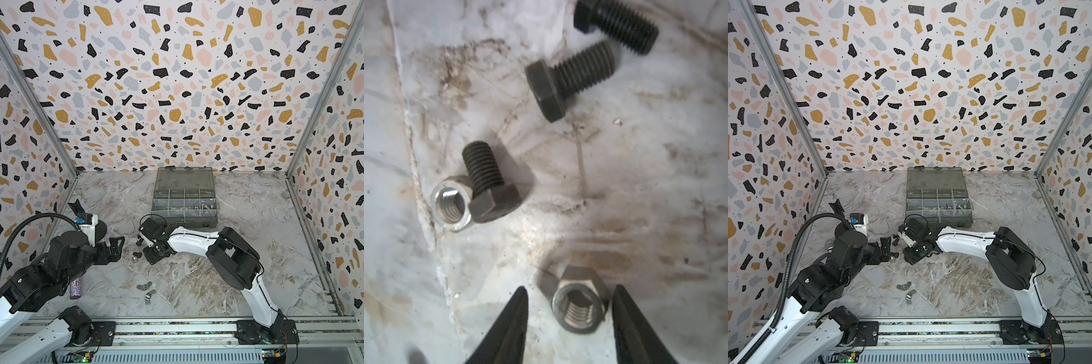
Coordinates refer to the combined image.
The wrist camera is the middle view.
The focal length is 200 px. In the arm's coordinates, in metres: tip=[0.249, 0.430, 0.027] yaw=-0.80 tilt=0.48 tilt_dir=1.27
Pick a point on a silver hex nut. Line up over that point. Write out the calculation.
Silver hex nut: pixel (452, 204)
Going straight down, the gripper lands at: (571, 297)
Offset right in the image ≈ -0.065 m
Offset up in the image ≈ 0.038 m
Image right, in the arm's axes = (cos(yaw), sin(yaw)) = (cos(-0.80), sin(-0.80)) = (0.697, -0.717)
Image up, in the arm's axes = (-sin(yaw), cos(yaw)) = (0.717, 0.697)
Move = offset right * image right + offset up * image up = -0.065 * (0.697, -0.717) + 0.038 * (0.717, 0.697) = (-0.018, 0.073) m
New position = tip + move = (0.249, 0.430) + (-0.018, 0.073) = (0.231, 0.503) m
Distance to move = sqrt((-0.018)^2 + 0.073^2) = 0.075 m
Lined up to begin with (within 0.02 m)? 0.075 >= 0.02, so no
